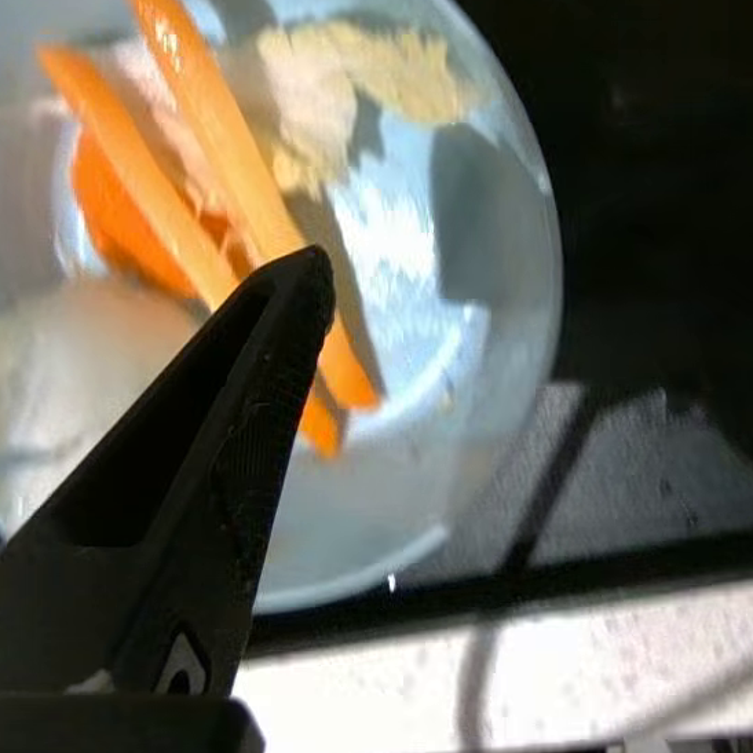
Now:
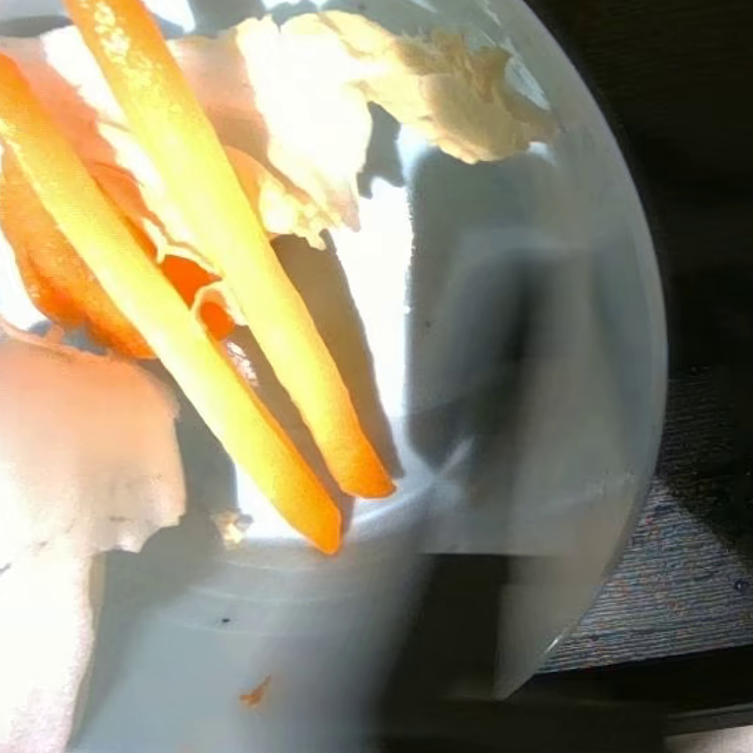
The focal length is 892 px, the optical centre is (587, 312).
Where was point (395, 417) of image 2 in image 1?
[379, 346]
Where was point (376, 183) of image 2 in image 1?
[363, 156]
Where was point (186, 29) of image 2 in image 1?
[220, 39]
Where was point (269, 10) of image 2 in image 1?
[281, 22]
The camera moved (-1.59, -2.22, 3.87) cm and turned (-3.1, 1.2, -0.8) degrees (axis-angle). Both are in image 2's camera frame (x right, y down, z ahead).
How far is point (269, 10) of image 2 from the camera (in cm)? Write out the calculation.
Match in image 1: (281, 22)
Lens distortion: small
With the camera's turn undone = (281, 22) rotated by (3.1, -1.2, 0.8) degrees = (258, -39)
Shift in y = -39 - 10 = -49 px
Pixels from centre = -39 - 312 = -351 px
Depth = (focal length * move down - pixels from centre * move ahead) / shift = (892 * (-2.22) - (-351) * 3.87) / (-49) = (-1980.24 - (-1358.37)) / (-49) = -621.87 / (-49) = 12.7 cm
